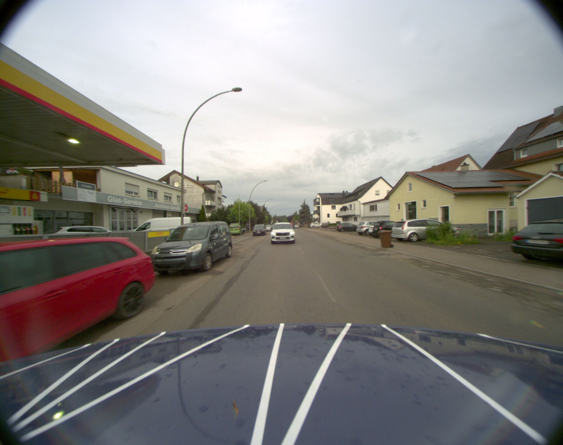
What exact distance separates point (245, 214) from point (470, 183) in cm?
3550

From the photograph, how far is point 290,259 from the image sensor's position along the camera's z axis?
8735 millimetres

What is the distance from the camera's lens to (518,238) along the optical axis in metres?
6.74

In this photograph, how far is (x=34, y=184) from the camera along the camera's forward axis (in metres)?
13.1

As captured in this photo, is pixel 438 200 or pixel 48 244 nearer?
pixel 48 244

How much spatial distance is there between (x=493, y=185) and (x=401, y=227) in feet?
28.9

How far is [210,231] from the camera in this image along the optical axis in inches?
300

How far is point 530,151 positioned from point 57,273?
32.7m

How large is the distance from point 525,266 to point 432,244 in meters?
5.67

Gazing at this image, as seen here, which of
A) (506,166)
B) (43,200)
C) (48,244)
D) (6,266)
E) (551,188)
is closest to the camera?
(6,266)

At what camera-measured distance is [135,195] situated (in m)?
22.4

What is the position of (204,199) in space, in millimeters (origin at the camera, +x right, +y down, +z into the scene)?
(-16793, -5398, 42595)

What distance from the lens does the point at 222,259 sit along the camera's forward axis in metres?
8.26

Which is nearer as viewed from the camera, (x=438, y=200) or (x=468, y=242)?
(x=468, y=242)

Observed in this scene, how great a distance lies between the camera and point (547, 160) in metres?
18.1

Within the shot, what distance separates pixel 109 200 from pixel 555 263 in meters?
26.7

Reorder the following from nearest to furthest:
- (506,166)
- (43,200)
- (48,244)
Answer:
(48,244) < (43,200) < (506,166)

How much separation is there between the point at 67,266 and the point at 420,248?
13190mm

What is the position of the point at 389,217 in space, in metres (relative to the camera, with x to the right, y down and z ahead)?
(13.53, -0.95, 25.06)

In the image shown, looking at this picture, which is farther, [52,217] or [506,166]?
[506,166]

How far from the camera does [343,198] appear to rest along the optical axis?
69086mm

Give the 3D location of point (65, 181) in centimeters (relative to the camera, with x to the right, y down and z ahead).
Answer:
(-1707, -341, 1552)

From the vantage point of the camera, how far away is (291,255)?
9.77 m
